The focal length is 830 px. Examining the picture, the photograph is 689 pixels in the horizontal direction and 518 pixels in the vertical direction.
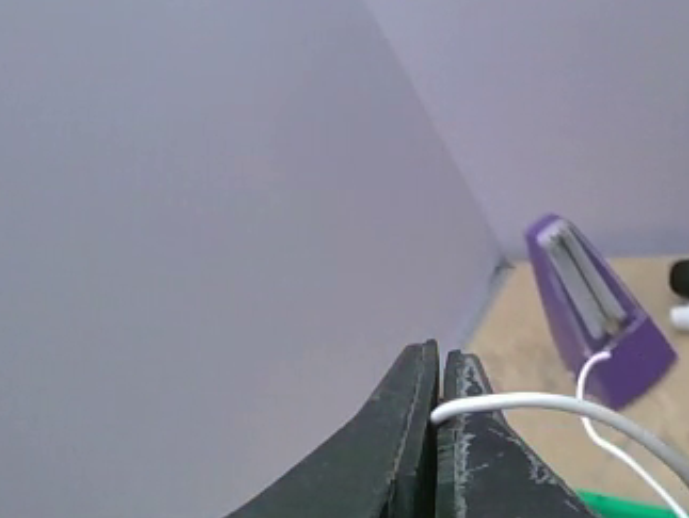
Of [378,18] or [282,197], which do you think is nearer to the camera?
[282,197]

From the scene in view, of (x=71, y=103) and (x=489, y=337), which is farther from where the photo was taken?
(x=489, y=337)

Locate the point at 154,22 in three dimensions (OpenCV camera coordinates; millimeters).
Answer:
(-175, -223, 812)

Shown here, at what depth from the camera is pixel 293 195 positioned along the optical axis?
3.014ft

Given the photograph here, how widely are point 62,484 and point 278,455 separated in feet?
0.734

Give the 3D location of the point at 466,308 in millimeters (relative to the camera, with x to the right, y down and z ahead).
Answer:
(165, 66, 1118)

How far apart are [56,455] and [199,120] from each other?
0.329 meters

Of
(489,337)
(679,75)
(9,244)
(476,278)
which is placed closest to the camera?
(9,244)

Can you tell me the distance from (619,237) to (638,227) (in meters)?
0.037

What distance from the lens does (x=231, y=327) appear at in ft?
2.820

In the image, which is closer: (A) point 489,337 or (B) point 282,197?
(B) point 282,197

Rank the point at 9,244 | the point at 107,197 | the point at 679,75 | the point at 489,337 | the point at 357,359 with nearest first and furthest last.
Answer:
the point at 9,244 → the point at 107,197 → the point at 679,75 → the point at 357,359 → the point at 489,337

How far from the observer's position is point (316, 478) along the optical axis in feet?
0.299

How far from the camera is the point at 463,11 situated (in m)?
0.941

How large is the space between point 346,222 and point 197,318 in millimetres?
223

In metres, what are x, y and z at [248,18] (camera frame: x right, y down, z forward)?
(-0.098, -0.252, 0.886)

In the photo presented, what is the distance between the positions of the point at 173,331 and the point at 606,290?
421 millimetres

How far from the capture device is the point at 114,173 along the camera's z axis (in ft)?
2.553

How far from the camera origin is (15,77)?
0.721 meters

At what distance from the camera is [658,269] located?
3.173 feet

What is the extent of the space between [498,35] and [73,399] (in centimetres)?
58.1

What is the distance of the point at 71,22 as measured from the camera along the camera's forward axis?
756mm

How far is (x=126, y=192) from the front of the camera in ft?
2.585
